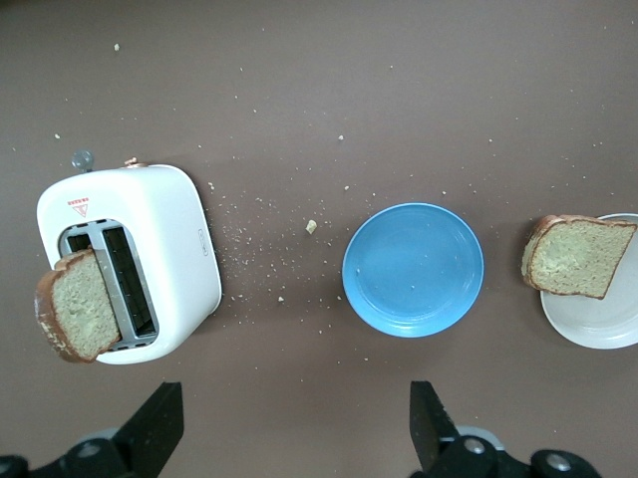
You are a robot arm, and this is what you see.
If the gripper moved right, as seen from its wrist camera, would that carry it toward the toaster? no
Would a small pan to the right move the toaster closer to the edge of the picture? yes
